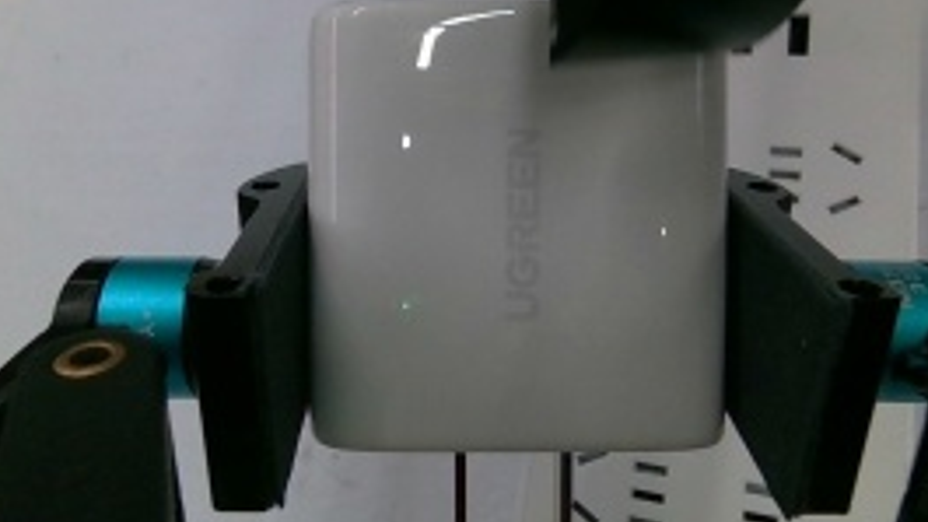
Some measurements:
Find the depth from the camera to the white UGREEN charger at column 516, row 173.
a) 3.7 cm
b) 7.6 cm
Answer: b) 7.6 cm
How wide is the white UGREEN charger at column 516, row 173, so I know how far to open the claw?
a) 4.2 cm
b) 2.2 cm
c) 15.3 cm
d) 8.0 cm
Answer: a) 4.2 cm
